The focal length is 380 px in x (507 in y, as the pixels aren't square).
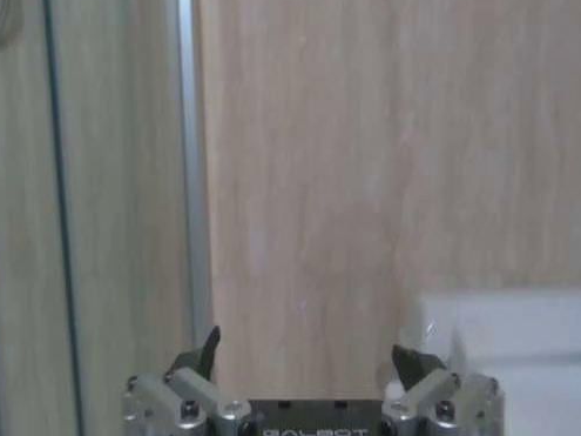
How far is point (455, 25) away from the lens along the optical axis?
28.61 inches

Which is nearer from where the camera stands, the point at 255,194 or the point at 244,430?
the point at 244,430

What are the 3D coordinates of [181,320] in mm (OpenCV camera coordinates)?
(-213, 149, 737)

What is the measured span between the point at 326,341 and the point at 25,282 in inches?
21.21

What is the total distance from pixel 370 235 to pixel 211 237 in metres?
0.319

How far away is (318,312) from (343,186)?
0.194 m

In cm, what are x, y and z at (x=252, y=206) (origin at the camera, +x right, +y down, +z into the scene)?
(-7.7, -1.7, 77.1)

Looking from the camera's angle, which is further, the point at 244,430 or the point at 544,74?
the point at 544,74

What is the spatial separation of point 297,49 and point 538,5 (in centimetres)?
45.0

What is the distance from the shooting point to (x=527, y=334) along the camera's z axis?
49.8 cm

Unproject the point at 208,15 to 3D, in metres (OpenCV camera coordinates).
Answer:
(-0.162, -0.295, 0.759)

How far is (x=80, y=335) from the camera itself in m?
0.397

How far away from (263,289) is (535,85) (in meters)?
0.599

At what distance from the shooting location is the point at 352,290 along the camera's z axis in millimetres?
761

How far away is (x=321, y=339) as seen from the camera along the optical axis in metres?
0.766

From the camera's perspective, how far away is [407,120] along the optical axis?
29.27 inches

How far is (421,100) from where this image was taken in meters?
0.740

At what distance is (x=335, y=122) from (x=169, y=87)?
31.1 cm

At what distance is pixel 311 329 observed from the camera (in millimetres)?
767

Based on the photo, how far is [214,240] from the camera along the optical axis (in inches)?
30.71

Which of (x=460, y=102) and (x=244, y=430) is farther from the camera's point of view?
(x=460, y=102)
